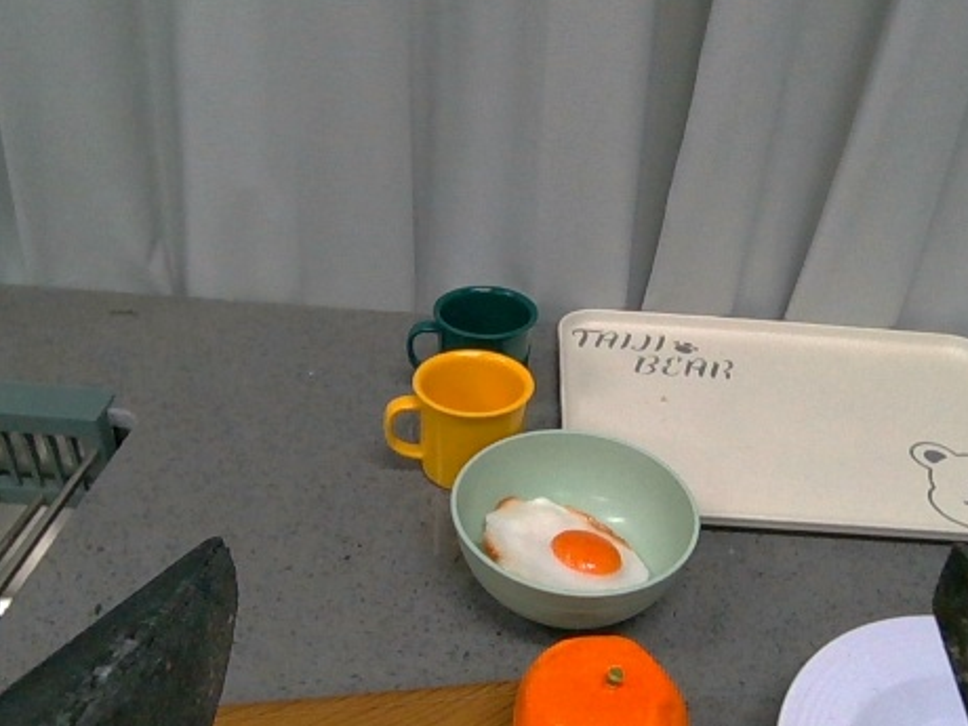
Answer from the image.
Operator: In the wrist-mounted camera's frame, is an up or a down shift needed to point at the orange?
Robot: down
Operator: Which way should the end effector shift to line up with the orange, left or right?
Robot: right
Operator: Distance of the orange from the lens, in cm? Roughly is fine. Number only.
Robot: 33
